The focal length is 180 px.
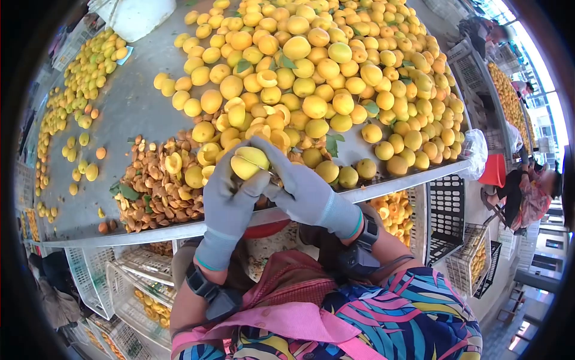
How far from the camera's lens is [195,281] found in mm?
206

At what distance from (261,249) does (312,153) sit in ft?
1.819

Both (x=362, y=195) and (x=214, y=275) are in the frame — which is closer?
(x=214, y=275)

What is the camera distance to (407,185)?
36.2 cm

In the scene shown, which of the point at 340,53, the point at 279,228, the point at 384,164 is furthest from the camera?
the point at 279,228

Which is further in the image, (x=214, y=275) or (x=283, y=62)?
(x=283, y=62)

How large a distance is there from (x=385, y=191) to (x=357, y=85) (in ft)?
0.768

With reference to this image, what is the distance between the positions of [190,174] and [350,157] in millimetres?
357

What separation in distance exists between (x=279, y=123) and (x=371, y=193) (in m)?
0.229

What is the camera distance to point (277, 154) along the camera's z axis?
22.9 cm

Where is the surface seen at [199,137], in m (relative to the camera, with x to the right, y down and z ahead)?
(-0.194, -0.099, 0.327)

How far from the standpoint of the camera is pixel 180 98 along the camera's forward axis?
1.001 ft

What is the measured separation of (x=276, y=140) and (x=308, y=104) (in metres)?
0.094

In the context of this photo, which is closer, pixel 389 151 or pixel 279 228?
pixel 389 151

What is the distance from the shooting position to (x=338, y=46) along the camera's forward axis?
0.915 feet

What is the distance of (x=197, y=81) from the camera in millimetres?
319

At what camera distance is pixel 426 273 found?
0.216 metres

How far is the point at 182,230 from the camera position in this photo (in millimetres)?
293

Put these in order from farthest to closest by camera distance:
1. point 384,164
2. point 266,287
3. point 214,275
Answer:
point 384,164 → point 266,287 → point 214,275

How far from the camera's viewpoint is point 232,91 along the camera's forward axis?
0.323m

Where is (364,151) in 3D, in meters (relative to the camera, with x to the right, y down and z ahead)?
(0.165, -0.084, 0.419)

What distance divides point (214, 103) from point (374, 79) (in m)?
0.340

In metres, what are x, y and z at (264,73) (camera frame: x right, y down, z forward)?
(-0.062, -0.224, 0.314)
